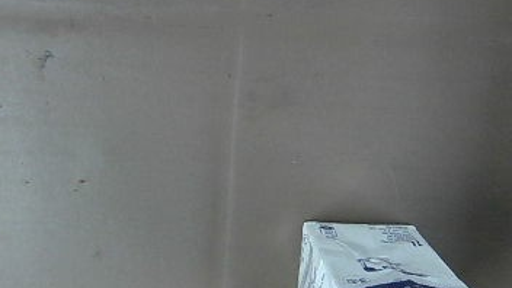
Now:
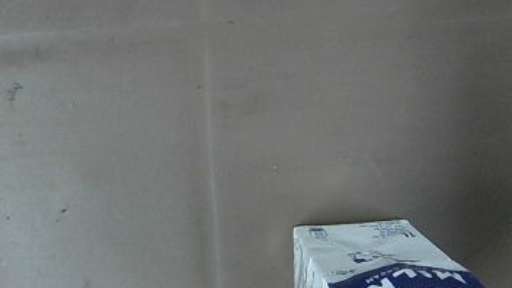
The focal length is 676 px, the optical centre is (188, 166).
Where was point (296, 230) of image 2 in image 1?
[306, 225]
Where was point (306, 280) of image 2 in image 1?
[314, 279]
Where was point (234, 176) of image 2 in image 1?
[253, 166]
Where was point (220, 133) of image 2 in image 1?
[244, 123]
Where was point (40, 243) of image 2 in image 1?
[55, 210]
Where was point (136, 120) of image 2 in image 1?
[163, 101]
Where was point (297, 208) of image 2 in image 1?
[310, 204]
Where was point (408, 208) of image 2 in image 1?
[415, 215]
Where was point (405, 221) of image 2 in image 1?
[412, 228]
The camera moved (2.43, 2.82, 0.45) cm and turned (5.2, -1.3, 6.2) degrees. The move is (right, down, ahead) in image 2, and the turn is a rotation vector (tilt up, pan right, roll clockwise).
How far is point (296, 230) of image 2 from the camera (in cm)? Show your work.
In image 1: (306, 225)
Lens distortion: small
With the camera's turn undone = (306, 225) rotated by (-5.2, 1.3, -6.2) degrees = (332, 274)
Disparity in y = 274 − 230 = 44 px
Pixels from centre = 274 − 166 = 108 px
Depth = (focal length × move down − pixels from centre × move ahead) ÷ disparity = (676 × 2.82 − 108 × 0.45) ÷ 44 = (1906.32 − 48.6) ÷ 44 = 1857.72 ÷ 44 = 42.2 cm
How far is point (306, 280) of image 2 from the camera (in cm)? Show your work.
In image 1: (314, 279)
Lens distortion: small
With the camera's turn undone = (314, 279) rotated by (-5.2, 1.3, -6.2) degrees = (348, 328)
Disparity in y = 328 − 280 = 48 px
Pixels from centre = 328 − 166 = 162 px
Depth = (focal length × move down − pixels from centre × move ahead) ÷ disparity = (676 × 2.82 − 162 × 0.45) ÷ 48 = (1906.32 − 72.9) ÷ 48 = 1833.42 ÷ 48 = 38.2 cm
